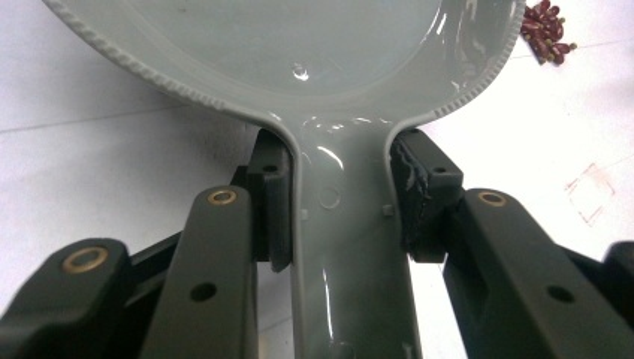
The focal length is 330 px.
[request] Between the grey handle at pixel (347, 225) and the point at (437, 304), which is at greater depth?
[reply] the point at (437, 304)
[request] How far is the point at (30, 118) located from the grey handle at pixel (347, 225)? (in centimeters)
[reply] 11.4 cm
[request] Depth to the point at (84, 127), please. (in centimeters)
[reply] 11.6 cm
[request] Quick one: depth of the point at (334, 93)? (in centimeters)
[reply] 12.6 cm
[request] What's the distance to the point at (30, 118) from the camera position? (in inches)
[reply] 4.4 in
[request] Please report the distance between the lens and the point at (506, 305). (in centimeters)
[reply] 5.7 cm
